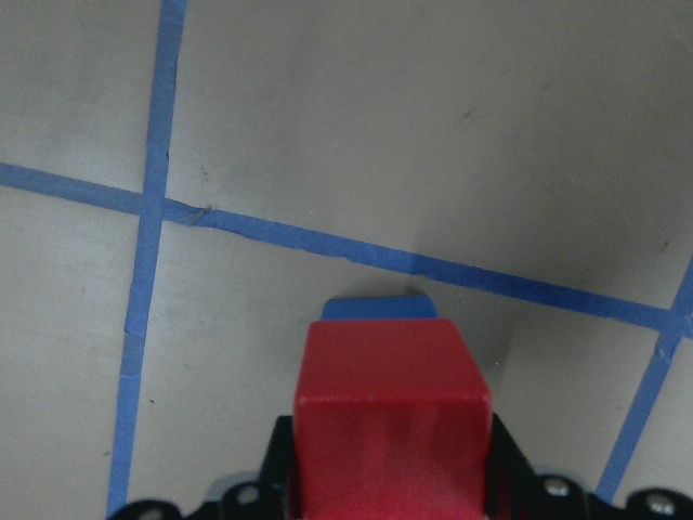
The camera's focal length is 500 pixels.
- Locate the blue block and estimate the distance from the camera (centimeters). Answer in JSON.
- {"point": [374, 309], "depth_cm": 21.2}
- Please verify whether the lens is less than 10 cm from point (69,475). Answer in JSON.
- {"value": false}
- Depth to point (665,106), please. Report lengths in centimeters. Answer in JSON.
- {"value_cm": 19.9}
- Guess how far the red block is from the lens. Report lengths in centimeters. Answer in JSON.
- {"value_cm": 13.1}
